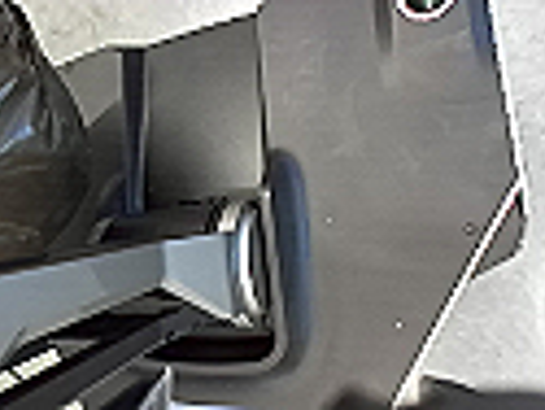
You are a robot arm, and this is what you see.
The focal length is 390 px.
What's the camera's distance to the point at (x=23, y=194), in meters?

0.303 m

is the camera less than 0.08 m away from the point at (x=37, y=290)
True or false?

false

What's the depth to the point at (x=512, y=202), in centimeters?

35.4 cm

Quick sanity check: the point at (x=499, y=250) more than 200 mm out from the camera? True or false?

true

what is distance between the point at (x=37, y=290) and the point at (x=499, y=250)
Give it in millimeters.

365 mm

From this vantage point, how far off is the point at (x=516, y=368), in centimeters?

62.4 cm

